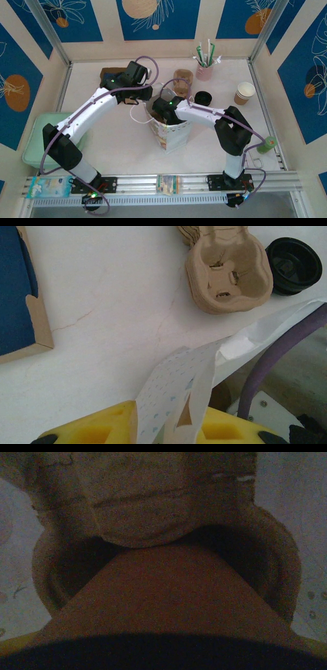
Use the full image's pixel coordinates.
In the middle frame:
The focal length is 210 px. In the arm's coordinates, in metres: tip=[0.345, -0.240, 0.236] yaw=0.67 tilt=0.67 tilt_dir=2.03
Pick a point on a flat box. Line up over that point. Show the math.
Flat box: pixel (6, 294)
Where the gripper would land: (132, 387)
Offset right in the picture ~ -0.176 m
Offset up in the picture ~ 0.131 m
Picture right, in the arm's axes = (cos(yaw), sin(yaw)) = (cos(0.67), sin(0.67)) = (0.784, 0.621)
Picture up, in the arm's axes = (-sin(yaw), cos(yaw)) = (-0.621, 0.784)
Move = offset right * picture right + offset up * picture up = -0.176 * (0.784, 0.621) + 0.131 * (-0.621, 0.784) = (-0.219, -0.007) m
New position = tip + move = (0.345, -0.240) + (-0.219, -0.007) = (0.126, -0.247) m
Distance to move = sqrt((-0.219)**2 + (-0.007)**2) = 0.219 m
Lined up before the move (within 0.02 m)? 0.219 >= 0.02, so no
